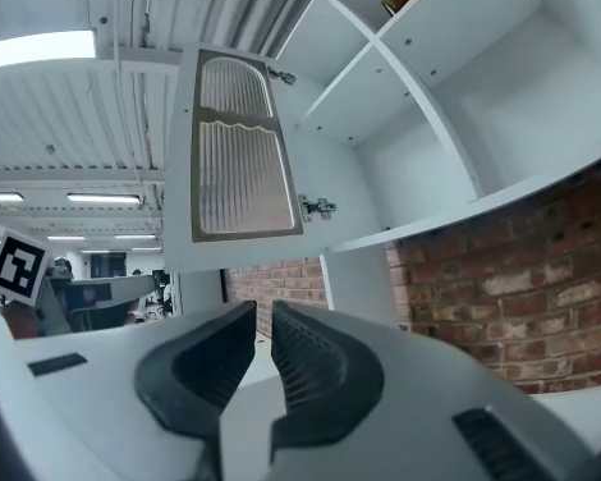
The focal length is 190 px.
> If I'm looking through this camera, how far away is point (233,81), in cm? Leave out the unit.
38.0
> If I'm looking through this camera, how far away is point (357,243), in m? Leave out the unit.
0.331
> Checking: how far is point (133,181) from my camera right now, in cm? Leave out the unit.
209.1
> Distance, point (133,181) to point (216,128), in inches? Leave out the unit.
114.5
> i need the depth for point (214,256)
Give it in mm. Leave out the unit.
291
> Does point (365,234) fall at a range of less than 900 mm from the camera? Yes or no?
Yes
